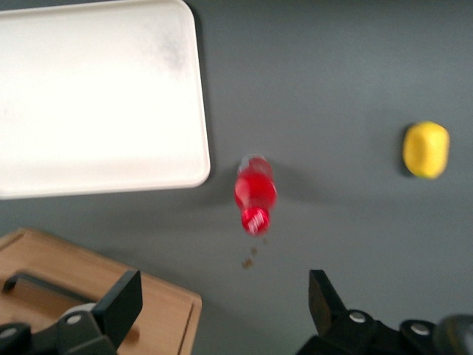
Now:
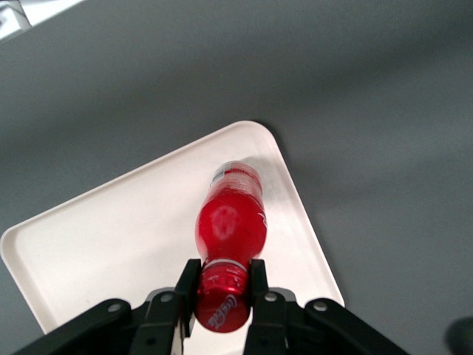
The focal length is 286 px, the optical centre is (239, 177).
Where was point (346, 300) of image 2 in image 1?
[213, 169]
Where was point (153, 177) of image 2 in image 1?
[91, 19]
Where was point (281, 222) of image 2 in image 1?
[183, 92]
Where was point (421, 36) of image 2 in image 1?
out of view
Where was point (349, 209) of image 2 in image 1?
[235, 99]
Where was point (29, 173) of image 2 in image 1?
out of view
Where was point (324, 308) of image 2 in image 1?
on the gripper
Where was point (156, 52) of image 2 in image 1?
out of view
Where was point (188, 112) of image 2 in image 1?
out of view
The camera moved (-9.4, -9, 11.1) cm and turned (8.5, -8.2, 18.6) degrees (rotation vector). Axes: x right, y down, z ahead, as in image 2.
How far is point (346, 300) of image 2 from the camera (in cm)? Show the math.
In image 1: (213, 169)
Lens distortion: small
With the camera's turn undone = (213, 169) rotated by (-8.5, 8.2, -18.6) degrees = (259, 213)
Disparity in x = 259 - 346 = -87 px
Pixels from centre = 259 - 239 = 20 px
Depth = (focal length × move right - pixels from centre × move ahead) / disparity = (286 × (-9.4) - 20 × 11.1) / (-87) = (-2688.4 - 222) / (-87) = -2910.4 / (-87) = 33.5 cm
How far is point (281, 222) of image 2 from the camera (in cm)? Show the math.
In image 1: (183, 92)
Lens distortion: small
With the camera's turn undone = (183, 92) rotated by (-8.5, 8.2, -18.6) degrees = (209, 152)
Disparity in x = 209 - 281 = -72 px
Pixels from centre = 209 - 239 = -30 px
Depth = (focal length × move right - pixels from centre × move ahead) / disparity = (286 × (-9.4) - (-30) × 11.1) / (-72) = (-2688.4 - (-333)) / (-72) = -2355.4 / (-72) = 32.7 cm
